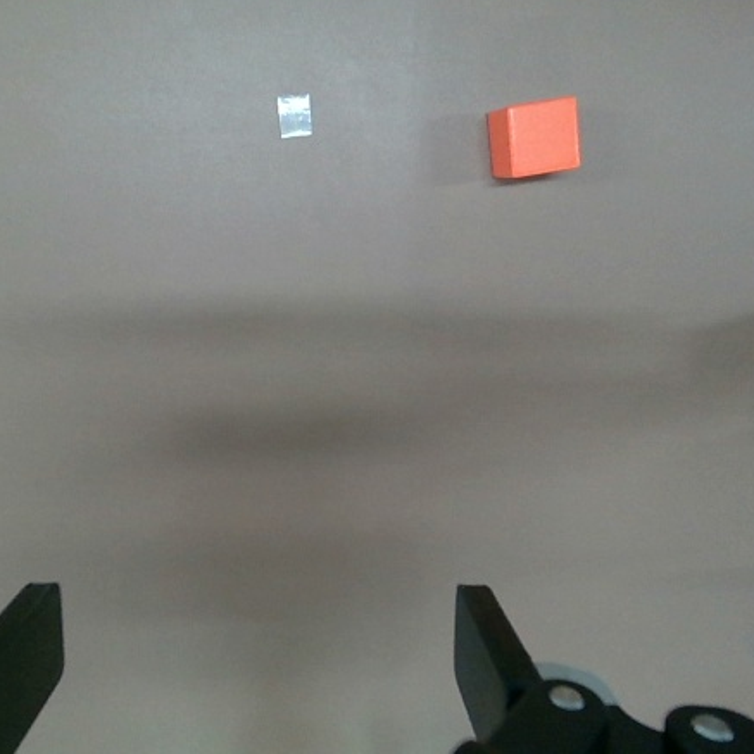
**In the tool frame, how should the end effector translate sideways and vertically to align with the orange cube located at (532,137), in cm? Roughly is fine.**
Right by 17 cm, up by 18 cm

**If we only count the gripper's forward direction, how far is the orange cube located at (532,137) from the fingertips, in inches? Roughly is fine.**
13 in

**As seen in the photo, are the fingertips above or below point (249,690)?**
Above

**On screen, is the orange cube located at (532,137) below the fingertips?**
No

